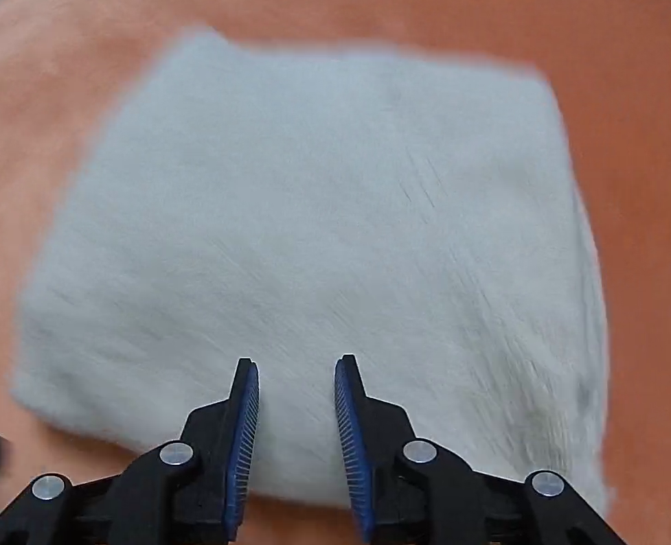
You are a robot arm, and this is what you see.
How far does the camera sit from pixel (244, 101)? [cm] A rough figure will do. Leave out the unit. 20
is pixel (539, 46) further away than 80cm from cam No.
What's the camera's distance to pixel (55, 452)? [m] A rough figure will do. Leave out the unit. 0.17
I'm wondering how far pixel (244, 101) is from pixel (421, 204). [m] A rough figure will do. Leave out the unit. 0.10
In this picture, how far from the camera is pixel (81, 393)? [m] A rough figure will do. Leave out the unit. 0.14
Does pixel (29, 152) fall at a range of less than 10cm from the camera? No.
